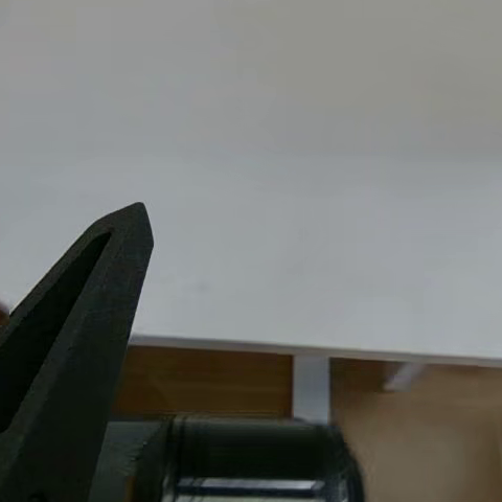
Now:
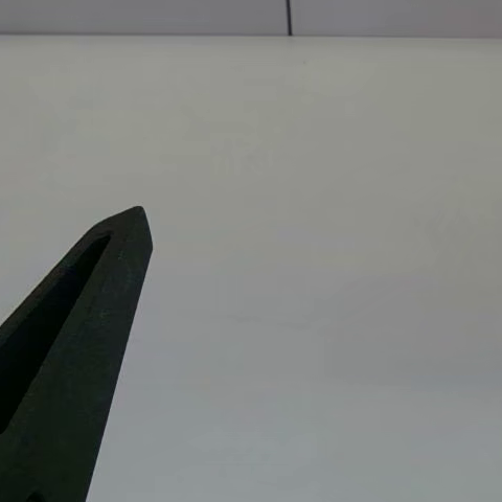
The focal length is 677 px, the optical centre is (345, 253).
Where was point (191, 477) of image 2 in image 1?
[90, 204]
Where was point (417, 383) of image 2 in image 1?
[255, 155]
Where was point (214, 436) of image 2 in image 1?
[106, 178]
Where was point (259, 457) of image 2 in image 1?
[139, 195]
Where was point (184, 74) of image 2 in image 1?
out of view
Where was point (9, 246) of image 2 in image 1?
out of view
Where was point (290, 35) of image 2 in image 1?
out of view
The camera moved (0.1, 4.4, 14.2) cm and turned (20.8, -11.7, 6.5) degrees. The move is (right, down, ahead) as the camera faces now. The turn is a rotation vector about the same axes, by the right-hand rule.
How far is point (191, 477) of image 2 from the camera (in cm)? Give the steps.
In image 1: (90, 204)
Lens distortion: small
With the camera's turn undone = (90, 204) rotated by (-20.8, 11.7, -6.5) degrees = (242, 474)
Parallax in x = 242 - 191 = 51 px
Pixels from centre = 242 - 345 = -103 px
Depth = (focal length * move right - pixels from centre * move ahead) / parallax = (677 * 0.1 - (-103) * 14.2) / 51 = (67.7 - (-1462.6)) / 51 = 1530.3 / 51 = 30.0 cm
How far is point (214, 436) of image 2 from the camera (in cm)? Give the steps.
In image 1: (106, 178)
Lens distortion: small
With the camera's turn undone = (106, 178) rotated by (-20.8, 11.7, -6.5) degrees = (256, 445)
Parallax in x = 256 - 214 = 42 px
Pixels from centre = 256 - 345 = -89 px
Depth = (focal length * move right - pixels from centre * move ahead) / parallax = (677 * 0.1 - (-89) * 14.2) / 42 = (67.7 - (-1263.8)) / 42 = 1331.5 / 42 = 31.7 cm
